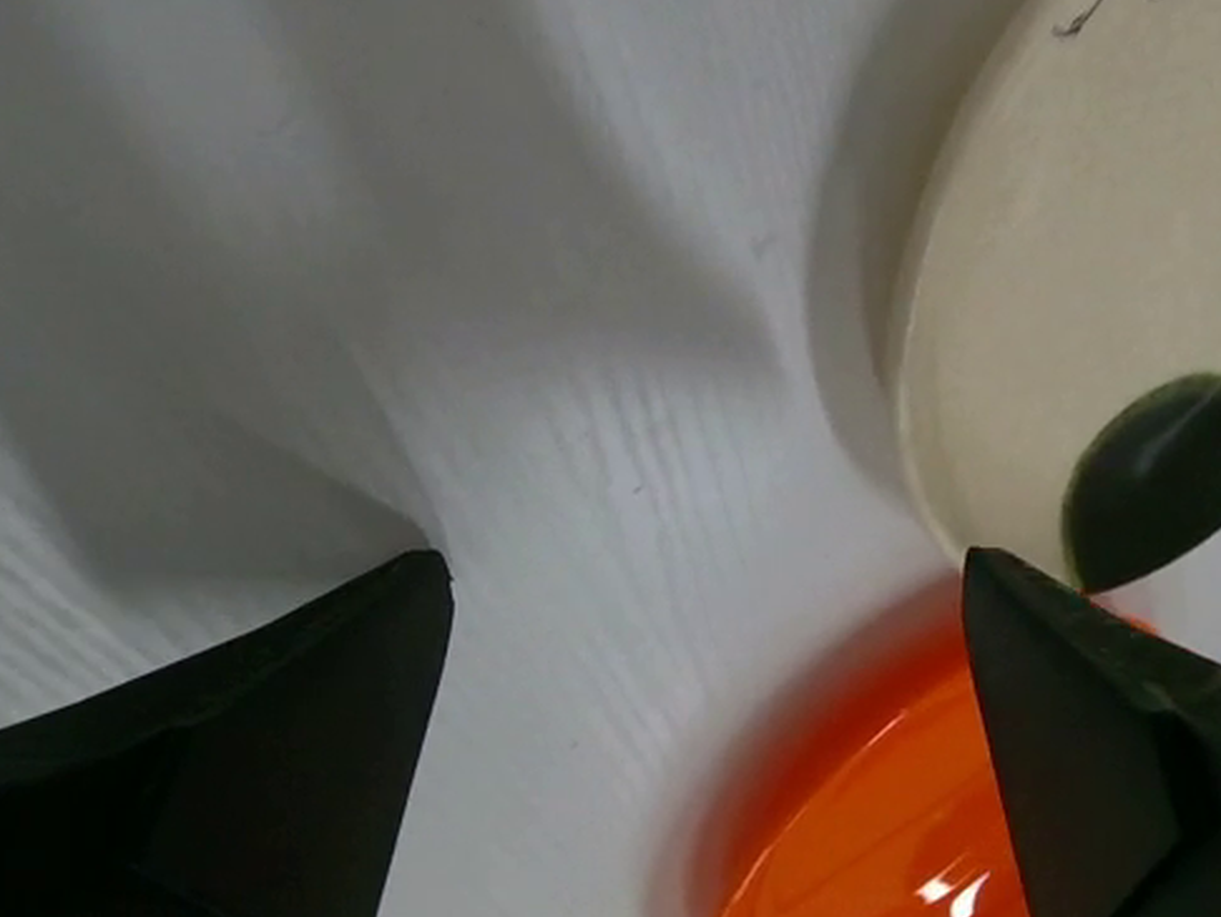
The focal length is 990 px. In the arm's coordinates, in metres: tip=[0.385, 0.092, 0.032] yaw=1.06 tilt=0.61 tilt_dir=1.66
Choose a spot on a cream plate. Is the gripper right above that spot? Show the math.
Cream plate: pixel (1207, 159)
Going straight down, the gripper lands at: (647, 511)
Gap right in the picture ≈ 0.118 m
Gap up in the picture ≈ 0.042 m
Picture right, in the arm's axes = (cos(yaw), sin(yaw)) = (cos(1.06), sin(1.06)) = (0.489, 0.872)
Picture up, in the arm's axes = (-sin(yaw), cos(yaw)) = (-0.872, 0.489)
Move = gap right × picture right + gap up × picture up = 0.118 × (0.489, 0.872) + 0.042 × (-0.872, 0.489) = (0.021, 0.123) m
Target = tip + move = (0.385, 0.092) + (0.021, 0.123) = (0.406, 0.215) m
Distance to move = √(0.021² + 0.123²) = 0.125 m
Lined up (within 0.02 m)? 0.125 ≥ 0.02, so no
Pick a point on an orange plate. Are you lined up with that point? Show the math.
Orange plate: pixel (875, 898)
Going straight down, the gripper lands at: (647, 511)
Gap right in the picture ≈ 0.058 m
Gap up in the picture ≈ -0.149 m
Picture right, in the arm's axes = (cos(yaw), sin(yaw)) = (cos(1.06), sin(1.06)) = (0.489, 0.872)
Picture up, in the arm's axes = (-sin(yaw), cos(yaw)) = (-0.872, 0.489)
Move = gap right × picture right + gap up × picture up = 0.058 × (0.489, 0.872) + (-0.149) × (-0.872, 0.489) = (0.158, -0.022) m
Target = tip + move = (0.385, 0.092) + (0.158, -0.022) = (0.543, 0.070) m
Distance to move = √(0.158² + (-0.022)²) = 0.160 m
Lined up (within 0.02 m)? 0.160 ≥ 0.02, so no
